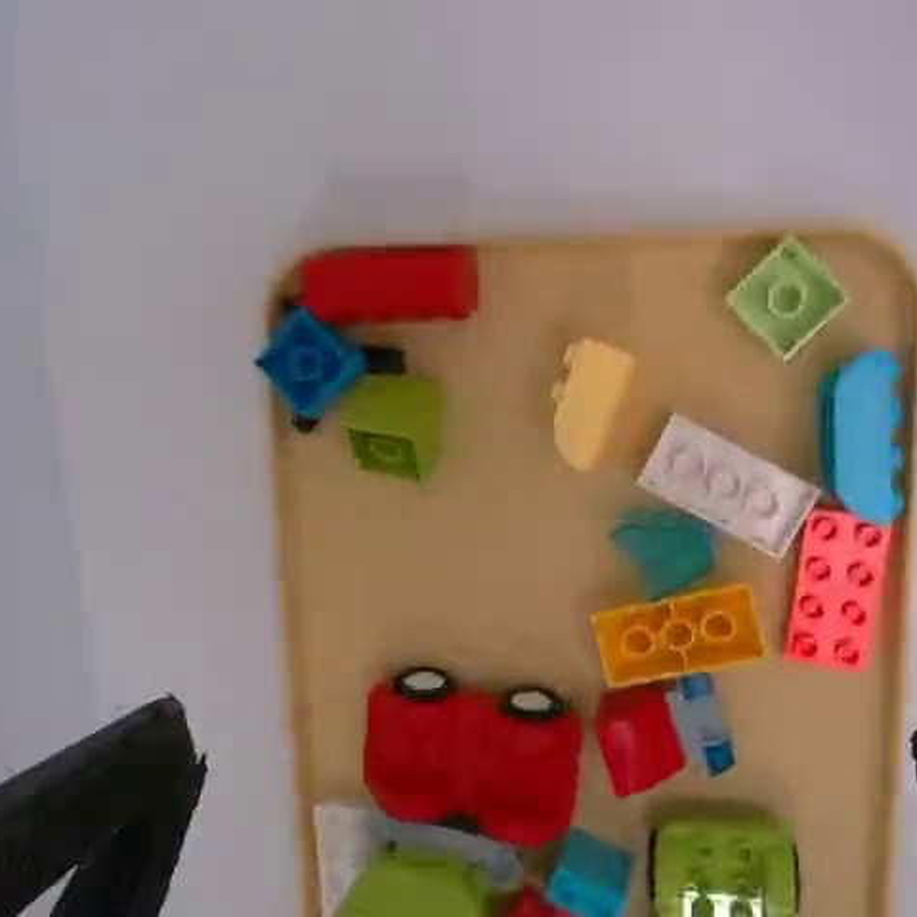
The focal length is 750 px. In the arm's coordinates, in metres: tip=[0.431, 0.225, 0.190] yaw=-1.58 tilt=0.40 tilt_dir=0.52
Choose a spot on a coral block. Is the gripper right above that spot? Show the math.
Coral block: at (839, 587)
Spot straight below the gripper: (667, 497)
Error right in the picture ~ 0.066 m
Error up in the picture ~ -0.034 m
Picture right, in the arm's axes = (cos(yaw), sin(yaw)) = (cos(-1.58), sin(-1.58)) = (-0.009, -1.000)
Picture up, in the arm's axes = (-sin(yaw), cos(yaw)) = (1.000, -0.009)
Move = error right * picture right + error up * picture up = 0.066 * (-0.009, -1.000) + (-0.034) * (1.000, -0.009) = (-0.035, -0.066) m
Target = tip + move = (0.431, 0.225) + (-0.035, -0.066) = (0.396, 0.159) m
Length of the move = sqrt((-0.035)**2 + (-0.066)**2) = 0.075 m
Lined up (within 0.02 m)? 0.075 >= 0.02, so no
